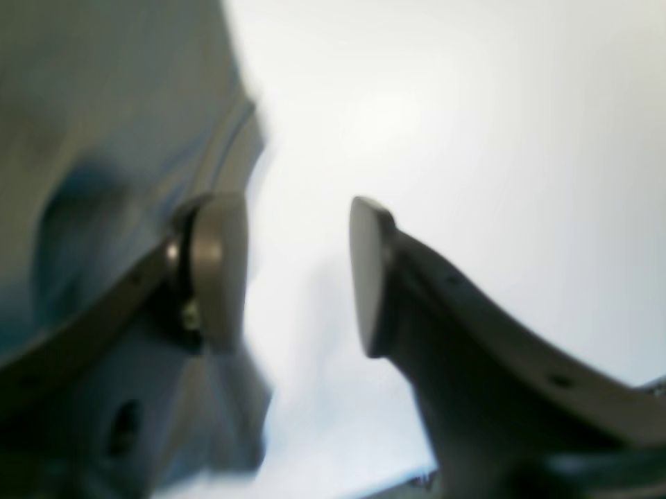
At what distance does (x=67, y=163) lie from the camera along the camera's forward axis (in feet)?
0.507

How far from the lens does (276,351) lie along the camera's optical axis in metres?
0.202

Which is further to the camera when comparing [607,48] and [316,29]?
[607,48]

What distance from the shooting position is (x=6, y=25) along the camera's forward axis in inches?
5.73

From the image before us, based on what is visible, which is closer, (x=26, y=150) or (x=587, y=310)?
(x=26, y=150)

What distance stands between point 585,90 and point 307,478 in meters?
0.365

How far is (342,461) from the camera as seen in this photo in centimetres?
22.0

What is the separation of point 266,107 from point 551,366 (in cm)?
18.6

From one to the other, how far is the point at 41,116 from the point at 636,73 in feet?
1.546

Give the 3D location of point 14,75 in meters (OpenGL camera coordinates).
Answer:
(-0.135, 0.074, -0.146)

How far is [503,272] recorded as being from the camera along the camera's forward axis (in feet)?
0.968

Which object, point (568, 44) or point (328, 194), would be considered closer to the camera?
point (328, 194)

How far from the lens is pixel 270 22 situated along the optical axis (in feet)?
0.678

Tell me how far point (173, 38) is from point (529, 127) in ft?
0.861

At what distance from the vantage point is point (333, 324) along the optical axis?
220mm

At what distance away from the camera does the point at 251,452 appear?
0.630 ft

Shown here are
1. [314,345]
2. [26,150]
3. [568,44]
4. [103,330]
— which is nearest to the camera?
[103,330]

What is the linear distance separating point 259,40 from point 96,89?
90 mm

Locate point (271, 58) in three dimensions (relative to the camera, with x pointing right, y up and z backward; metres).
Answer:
(-0.034, 0.105, -0.207)

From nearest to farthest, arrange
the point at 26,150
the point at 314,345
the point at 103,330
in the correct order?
the point at 103,330, the point at 26,150, the point at 314,345

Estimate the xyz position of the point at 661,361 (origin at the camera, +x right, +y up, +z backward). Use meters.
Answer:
(0.318, -0.110, -0.406)

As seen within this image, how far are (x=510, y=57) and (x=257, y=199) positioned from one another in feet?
0.741

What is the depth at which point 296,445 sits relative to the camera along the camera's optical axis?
8.14 inches
